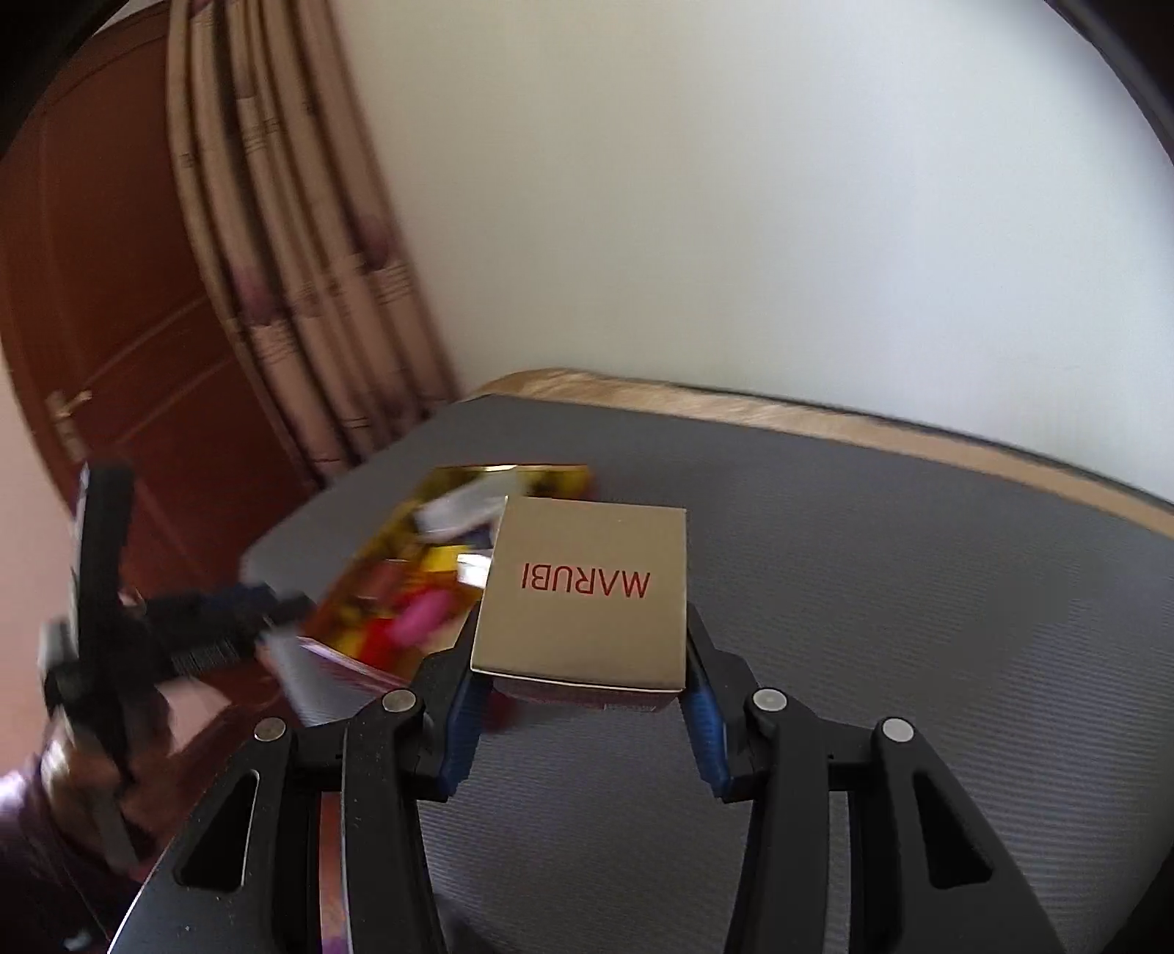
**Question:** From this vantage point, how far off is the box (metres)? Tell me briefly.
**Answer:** 0.099 metres from the camera.

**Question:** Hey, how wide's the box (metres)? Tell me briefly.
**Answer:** Looks like 0.045 metres.

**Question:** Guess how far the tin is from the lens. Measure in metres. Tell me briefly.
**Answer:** About 0.363 metres from the camera.

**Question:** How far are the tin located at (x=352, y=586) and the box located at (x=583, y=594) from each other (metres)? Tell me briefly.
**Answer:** Best guess: 0.342 metres.

